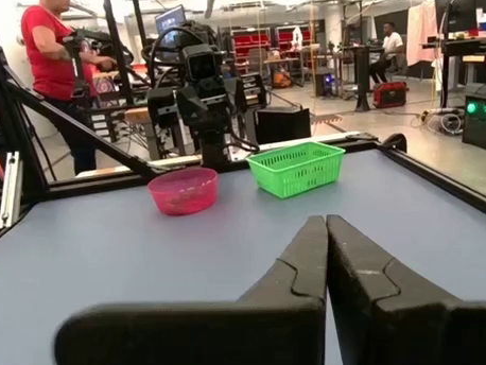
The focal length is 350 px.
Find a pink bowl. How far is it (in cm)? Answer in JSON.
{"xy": [175, 196], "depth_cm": 54.0}
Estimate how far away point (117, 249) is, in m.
0.476
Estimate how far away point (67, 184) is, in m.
0.728
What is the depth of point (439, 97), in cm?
453.1
